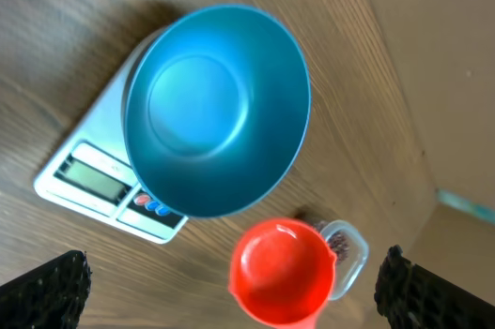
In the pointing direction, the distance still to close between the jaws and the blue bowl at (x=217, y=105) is 22.2 centimeters.
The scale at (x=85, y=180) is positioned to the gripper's left.
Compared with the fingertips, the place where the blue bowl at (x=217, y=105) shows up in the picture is higher.
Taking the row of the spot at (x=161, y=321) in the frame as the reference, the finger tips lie above it.
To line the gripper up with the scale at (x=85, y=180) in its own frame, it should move 13.6 centimeters left and 6.2 centimeters down.
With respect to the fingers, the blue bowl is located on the left.
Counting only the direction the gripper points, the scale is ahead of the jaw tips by 16.4 centimeters.
